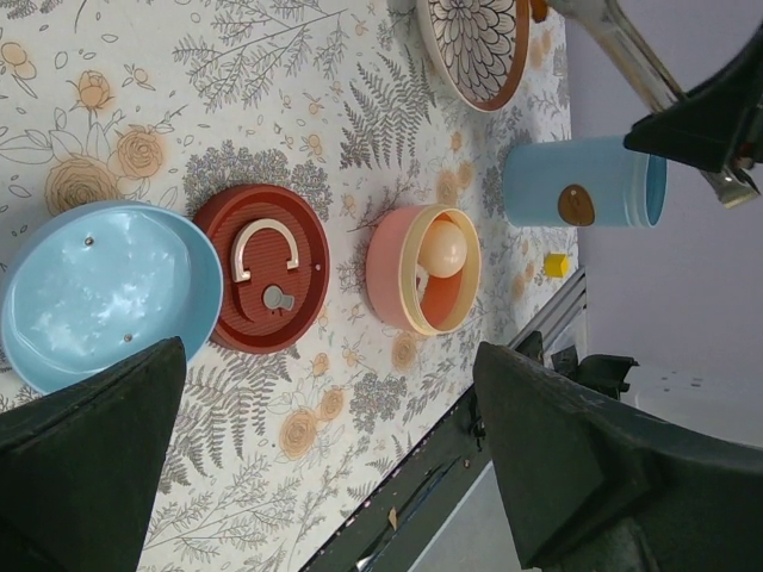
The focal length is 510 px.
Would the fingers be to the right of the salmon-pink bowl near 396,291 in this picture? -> no
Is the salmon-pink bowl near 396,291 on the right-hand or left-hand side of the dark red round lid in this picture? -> right
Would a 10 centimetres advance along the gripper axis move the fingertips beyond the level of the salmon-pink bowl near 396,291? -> no
